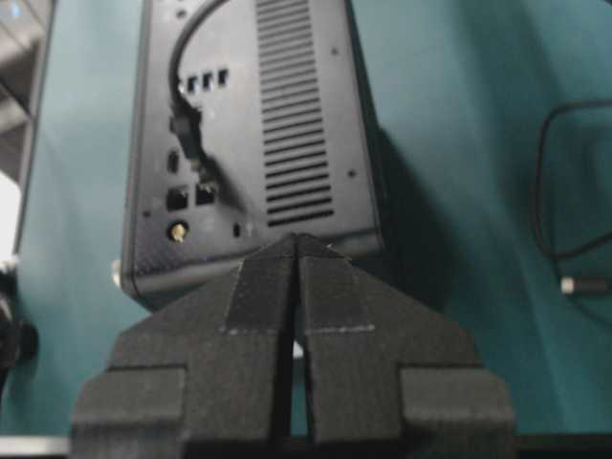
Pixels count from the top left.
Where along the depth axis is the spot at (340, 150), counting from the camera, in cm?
Around 27.3 cm

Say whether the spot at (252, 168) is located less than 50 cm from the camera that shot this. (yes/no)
Yes

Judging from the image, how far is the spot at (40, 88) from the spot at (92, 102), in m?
Around 0.070 m

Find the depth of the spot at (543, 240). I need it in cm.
Around 42.3 cm

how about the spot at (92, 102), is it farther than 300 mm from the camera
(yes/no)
Yes

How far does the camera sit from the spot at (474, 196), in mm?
Around 459 mm

